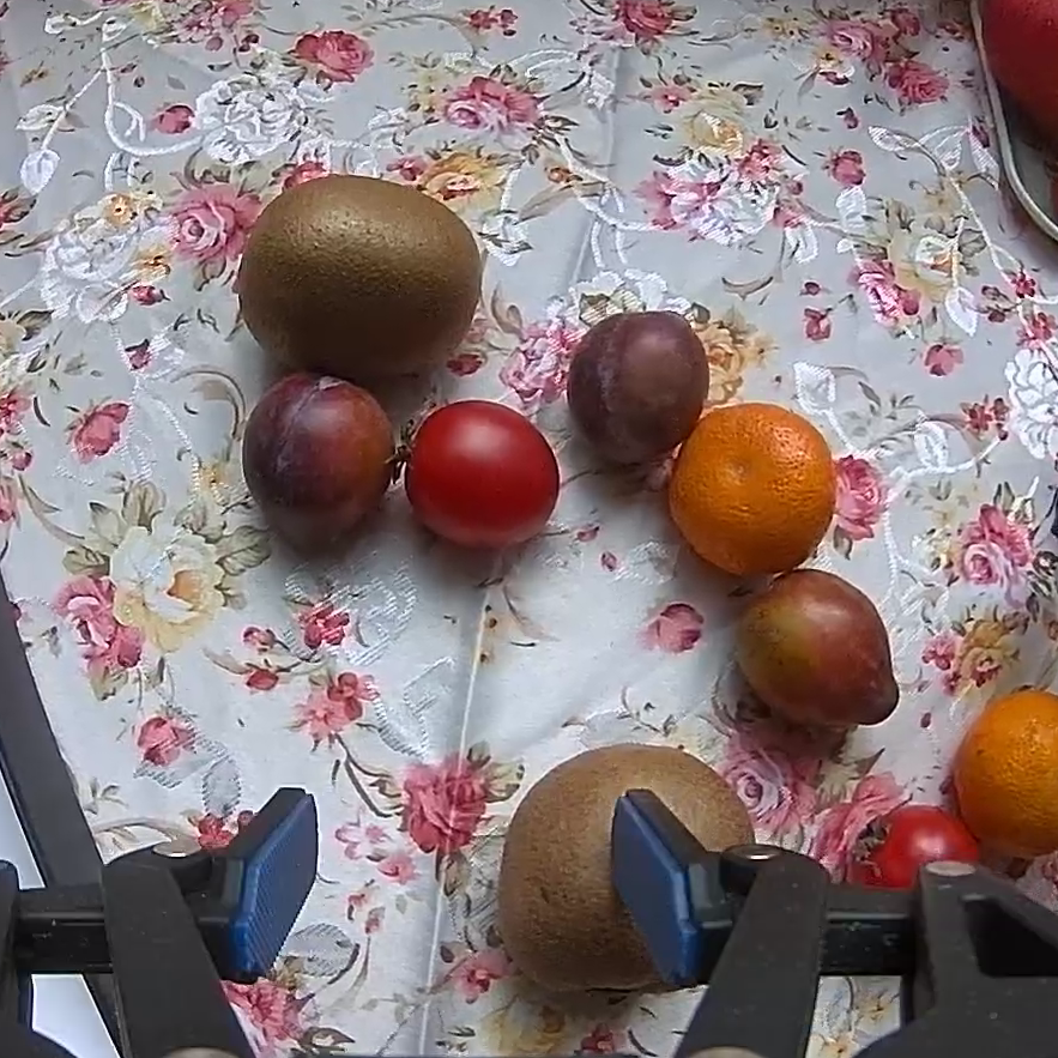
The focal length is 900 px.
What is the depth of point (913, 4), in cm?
25.6
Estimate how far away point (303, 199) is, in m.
0.182
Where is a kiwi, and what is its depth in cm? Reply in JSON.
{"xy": [355, 270], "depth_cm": 18.0}
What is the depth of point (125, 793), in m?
0.194
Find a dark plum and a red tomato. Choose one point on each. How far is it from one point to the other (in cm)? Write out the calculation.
Dark plum: at (322, 443), depth ≈ 18.3 cm
Red tomato: at (482, 470), depth ≈ 18.8 cm
Offset in the image plane ≈ 3.4 cm
Depth offset = 18.8 - 18.3 = 0.5 cm
Total distance = √(offset in the image plane² + depth offset²) = √(3.4² + 0.5²) = 3.4 cm
